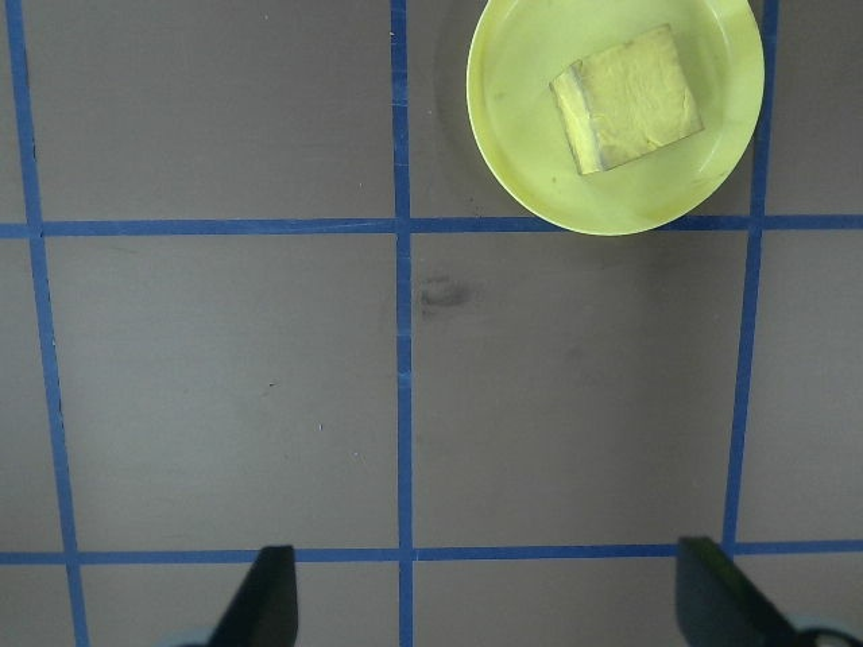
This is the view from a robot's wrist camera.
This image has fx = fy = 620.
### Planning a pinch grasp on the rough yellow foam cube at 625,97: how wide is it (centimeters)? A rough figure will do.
I'd estimate 7 centimeters.

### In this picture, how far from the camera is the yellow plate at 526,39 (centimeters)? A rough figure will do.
Roughly 39 centimeters from the viewpoint.

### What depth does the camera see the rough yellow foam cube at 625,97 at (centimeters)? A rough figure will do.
Its depth is about 34 centimeters.

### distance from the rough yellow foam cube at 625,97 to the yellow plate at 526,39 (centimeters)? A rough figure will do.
9 centimeters

